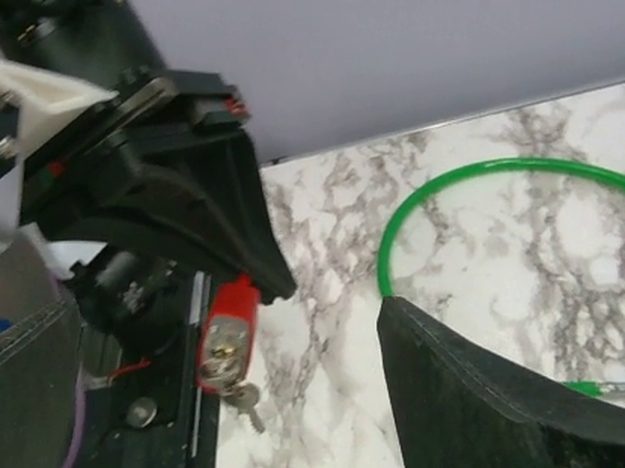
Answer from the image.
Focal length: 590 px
I'd like the distance from the camera to the point at <182, 107>.
A) 5.1 inches
B) 15.6 inches
C) 8.9 inches
Answer:
C
For this image, determine the depth of the point at <217, 345>.
A) 8.5 inches
B) 5.0 inches
C) 3.0 inches
D) 1.7 inches
Answer:
A
At what distance from the camera does the point at <428, 214> appear?
A) 5.9 inches
B) 12.1 inches
C) 24.9 inches
D) 51.2 inches
Answer:
C
Need depth of the point at <292, 349> from the camera.
A) 15.0 inches
B) 10.2 inches
C) 32.4 inches
D) 22.0 inches
Answer:
D
